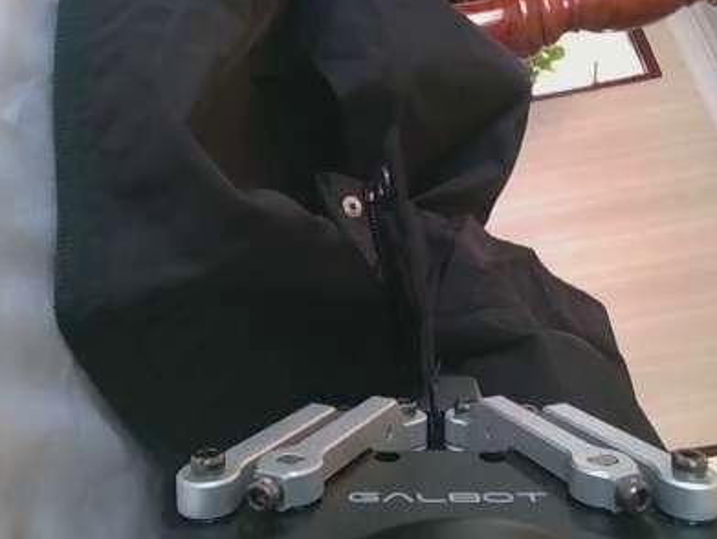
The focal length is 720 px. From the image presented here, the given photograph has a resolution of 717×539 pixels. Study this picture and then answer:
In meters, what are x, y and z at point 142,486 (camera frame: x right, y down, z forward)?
(-0.060, 0.061, 0.207)

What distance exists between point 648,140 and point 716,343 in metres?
1.394

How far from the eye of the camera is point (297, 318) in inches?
7.74

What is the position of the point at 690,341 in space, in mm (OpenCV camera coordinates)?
(1740, 379, 3714)

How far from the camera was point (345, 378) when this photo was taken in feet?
0.701

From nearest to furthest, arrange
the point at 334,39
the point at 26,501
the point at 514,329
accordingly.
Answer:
the point at 26,501
the point at 514,329
the point at 334,39

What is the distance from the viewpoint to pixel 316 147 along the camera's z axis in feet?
1.074

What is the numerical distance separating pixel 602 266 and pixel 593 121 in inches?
42.85

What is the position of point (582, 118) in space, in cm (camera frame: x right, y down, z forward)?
(146.7, -99.3, 459.5)

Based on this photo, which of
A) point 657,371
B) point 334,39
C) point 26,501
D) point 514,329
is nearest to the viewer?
point 26,501

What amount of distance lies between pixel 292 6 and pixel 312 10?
0.012 meters

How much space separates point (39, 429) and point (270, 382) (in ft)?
0.196

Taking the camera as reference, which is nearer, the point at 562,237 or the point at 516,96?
the point at 516,96

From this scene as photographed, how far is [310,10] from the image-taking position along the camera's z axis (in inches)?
12.52

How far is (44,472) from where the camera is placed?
16.9 cm

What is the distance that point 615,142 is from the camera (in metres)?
4.434

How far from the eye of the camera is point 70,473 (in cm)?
17.7

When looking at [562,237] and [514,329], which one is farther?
[562,237]

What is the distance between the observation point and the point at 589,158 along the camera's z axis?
4.420m

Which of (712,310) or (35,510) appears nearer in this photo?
(35,510)

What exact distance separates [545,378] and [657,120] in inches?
185.88

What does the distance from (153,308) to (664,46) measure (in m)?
5.269

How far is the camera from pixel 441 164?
0.352 m
